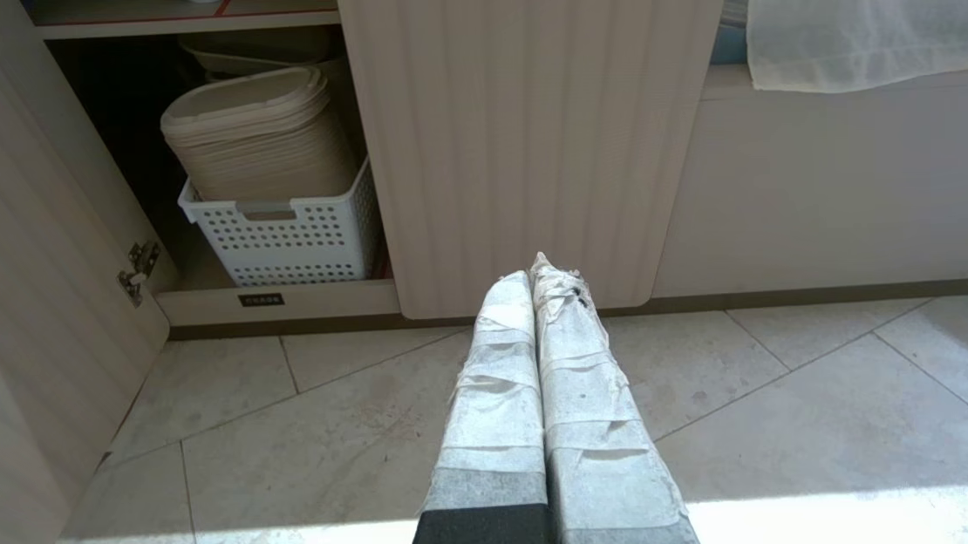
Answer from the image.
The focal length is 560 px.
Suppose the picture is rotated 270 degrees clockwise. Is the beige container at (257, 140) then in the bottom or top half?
bottom
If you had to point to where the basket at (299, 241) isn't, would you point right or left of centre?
right
